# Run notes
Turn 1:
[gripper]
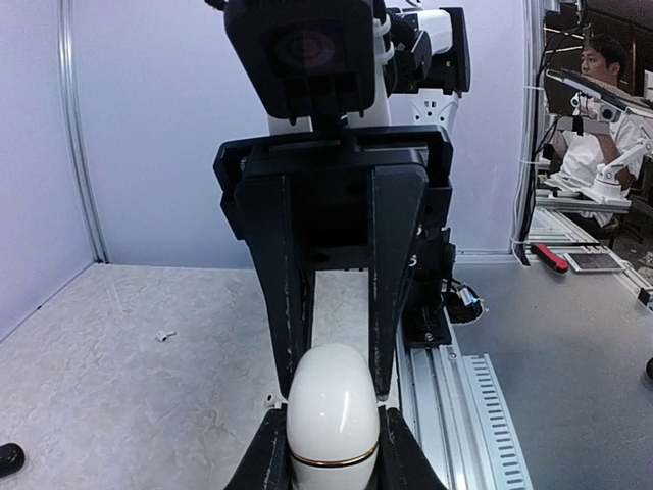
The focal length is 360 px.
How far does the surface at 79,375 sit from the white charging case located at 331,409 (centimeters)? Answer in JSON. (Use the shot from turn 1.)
{"value_cm": 53.2}
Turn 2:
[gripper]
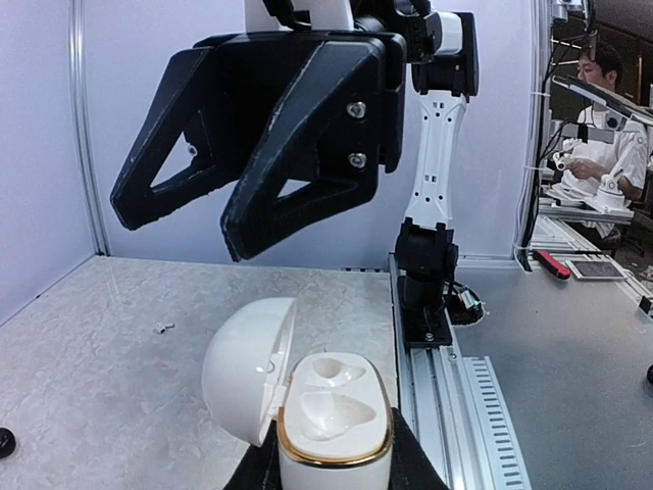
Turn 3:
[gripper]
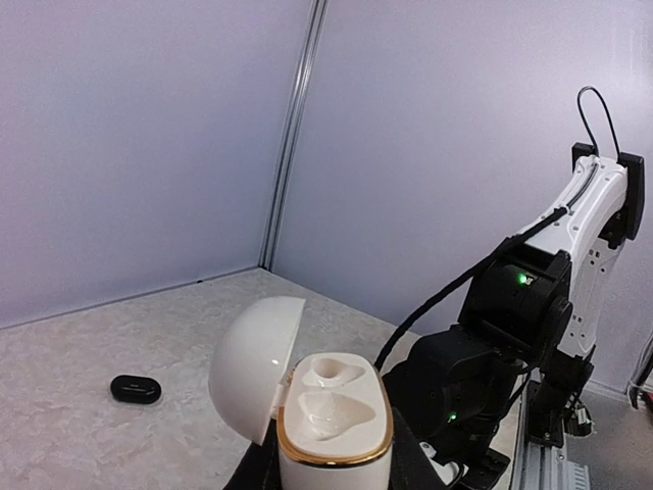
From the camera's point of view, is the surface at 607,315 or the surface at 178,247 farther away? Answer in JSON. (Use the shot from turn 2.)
{"value": "surface at 178,247"}
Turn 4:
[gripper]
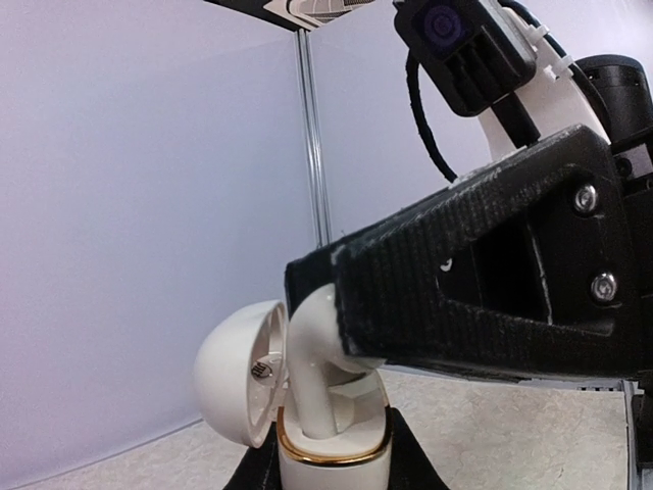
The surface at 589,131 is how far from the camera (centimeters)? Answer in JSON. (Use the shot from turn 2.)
{"value_cm": 60.4}
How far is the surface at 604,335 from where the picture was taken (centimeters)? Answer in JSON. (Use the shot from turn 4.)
{"value_cm": 5.9}
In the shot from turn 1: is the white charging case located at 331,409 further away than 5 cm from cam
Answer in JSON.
{"value": true}
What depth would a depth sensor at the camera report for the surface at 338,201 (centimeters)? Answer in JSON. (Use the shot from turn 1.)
{"value_cm": 14.4}
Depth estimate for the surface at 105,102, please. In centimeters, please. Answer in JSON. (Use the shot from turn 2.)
{"value_cm": 69.5}
